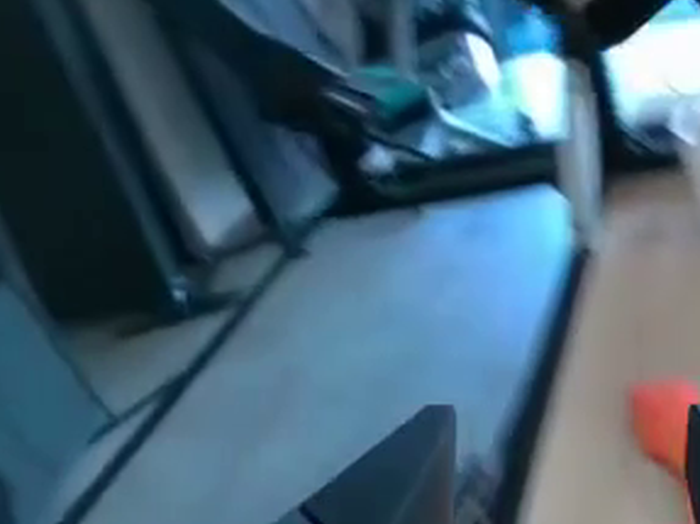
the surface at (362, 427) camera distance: 6.1 feet
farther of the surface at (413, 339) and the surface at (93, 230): the surface at (93, 230)
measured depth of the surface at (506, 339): 6.3 feet
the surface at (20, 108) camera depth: 8.8 feet
